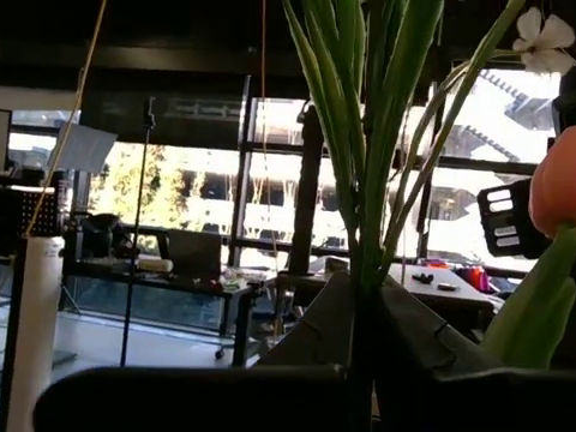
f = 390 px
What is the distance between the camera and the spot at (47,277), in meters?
~1.762 m
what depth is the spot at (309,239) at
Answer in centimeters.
~90.1 cm
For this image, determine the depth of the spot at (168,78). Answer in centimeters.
~345.0 cm
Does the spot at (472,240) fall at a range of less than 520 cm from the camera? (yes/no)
yes
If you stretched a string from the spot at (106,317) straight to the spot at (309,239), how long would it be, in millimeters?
~3082 mm
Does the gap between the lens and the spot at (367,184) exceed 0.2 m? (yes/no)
no
